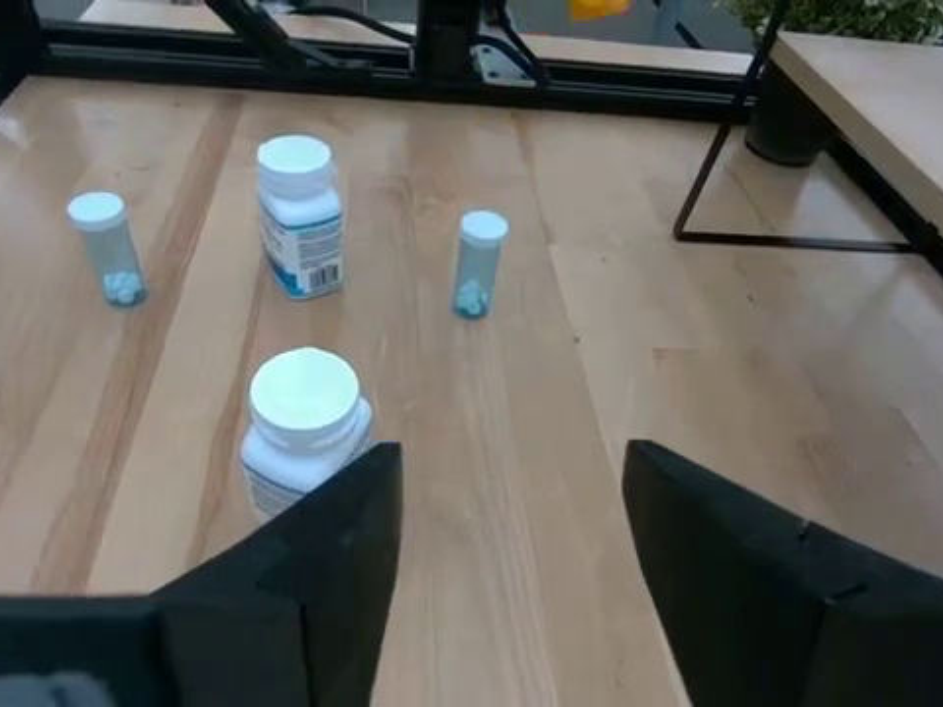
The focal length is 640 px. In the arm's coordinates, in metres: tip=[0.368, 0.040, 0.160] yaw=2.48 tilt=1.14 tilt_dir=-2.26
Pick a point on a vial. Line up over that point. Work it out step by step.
Vial: pixel (97, 209)
Where the gripper would land: below the image
Gap right in the image ~ -0.187 m
Gap up in the image ~ 0.219 m
Image right, in the arm's axes = (cos(yaw), sin(yaw)) = (cos(2.48), sin(2.48)) = (-0.789, 0.614)
Image up, in the arm's axes = (-sin(yaw), cos(yaw)) = (-0.614, -0.789)
Move = gap right * image right + gap up * image up = -0.187 * (-0.789, 0.614) + 0.219 * (-0.614, -0.789) = (0.013, -0.288) m
New position = tip + move = (0.368, 0.040) + (0.013, -0.288) = (0.381, -0.248) m
Length of the move = sqrt(0.013**2 + (-0.288)**2) = 0.288 m
Lined up already (within 0.02 m)? 0.288 >= 0.02, so no
